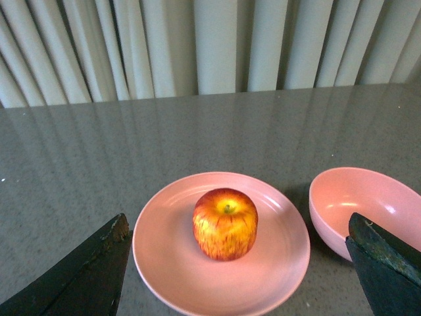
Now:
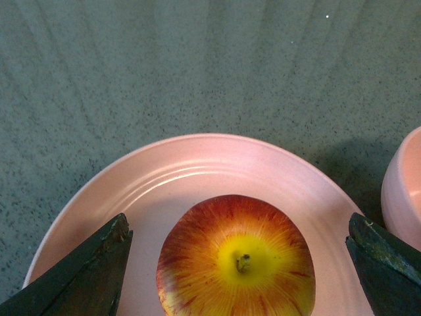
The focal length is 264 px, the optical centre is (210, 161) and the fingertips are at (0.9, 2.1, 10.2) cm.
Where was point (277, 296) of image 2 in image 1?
[237, 216]
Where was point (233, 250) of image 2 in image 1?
[223, 203]
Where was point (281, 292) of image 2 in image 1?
[239, 216]
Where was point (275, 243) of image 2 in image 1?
[240, 202]
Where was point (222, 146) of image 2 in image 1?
[229, 178]
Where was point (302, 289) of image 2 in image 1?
[248, 216]
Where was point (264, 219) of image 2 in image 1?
[237, 195]
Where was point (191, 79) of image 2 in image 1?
[217, 147]
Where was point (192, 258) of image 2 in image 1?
[206, 203]
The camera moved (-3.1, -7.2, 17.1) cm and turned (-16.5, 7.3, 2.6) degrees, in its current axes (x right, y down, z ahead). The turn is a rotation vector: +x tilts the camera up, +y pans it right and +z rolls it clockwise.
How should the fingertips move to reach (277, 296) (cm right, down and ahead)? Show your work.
In image 1: (237, 216)
Lens distortion: small
With the camera's turn undone = (237, 216) rotated by (16.5, -7.3, -2.6) degrees = (204, 139)
Parallax in y = 139 − 296 = -157 px
Pixels from centre = 139 − 161 = -22 px
Depth = (focal length × move down − pixels from centre × move ahead) / parallax = (264 × (-7.2) − (-22) × 17.1) / (-157) = (-1900.8 − (-376.2)) / (-157) = -1524.6 / (-157) = 9.7 cm
Right of the camera = (x − centre x) × depth / focal length = (277 − 210) × 9.7 / 264 = 2.5 cm
Down from the camera = (y − centre y) × depth / focal length = (296 − 161) × 9.7 / 264 = 5.0 cm
Offset = (right, down, depth) − fingertips = (2.5, 5.0, 9.7) − (0.9, 2.1, 10.2) = (1.6, 2.9, -0.5) cm
Is that point where the fingertips would close? no
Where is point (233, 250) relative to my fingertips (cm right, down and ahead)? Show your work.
In image 1: (223, 203)
Lens distortion: small
With the camera's turn undone = (223, 203) rotated by (16.5, -7.3, -2.6) degrees = (189, 126)
Parallax in y = 126 − 250 = -124 px
Pixels from centre = 126 − 161 = -35 px
Depth = (focal length × move down − pixels from centre × move ahead) / parallax = (264 × (-7.2) − (-35) × 17.1) / (-124) = (-1900.8 − (-598.5)) / (-124) = -1302.3 / (-124) = 10.5 cm
Right of the camera = (x − centre x) × depth / focal length = (233 − 210) × 10.5 / 264 = 0.9 cm
Down from the camera = (y − centre y) × depth / focal length = (250 − 161) × 10.5 / 264 = 3.5 cm
Offset = (right, down, depth) − fingertips = (0.9, 3.5, 10.5) − (0.9, 2.1, 10.2) = (0.0, 1.4, 0.3) cm
Is that point where the fingertips would close? maybe
